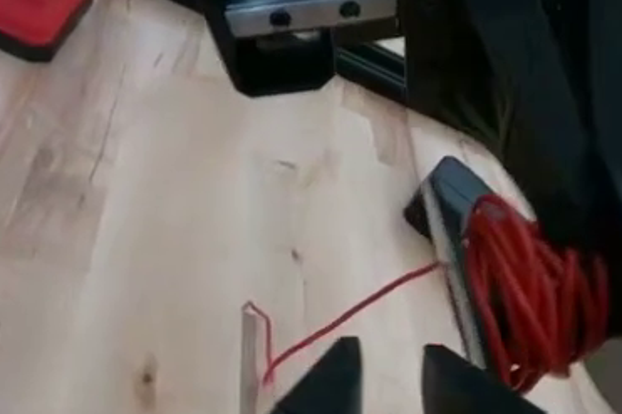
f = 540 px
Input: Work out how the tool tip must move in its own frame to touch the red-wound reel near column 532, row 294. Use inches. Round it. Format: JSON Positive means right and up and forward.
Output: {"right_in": 1, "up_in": 0, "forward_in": 0}
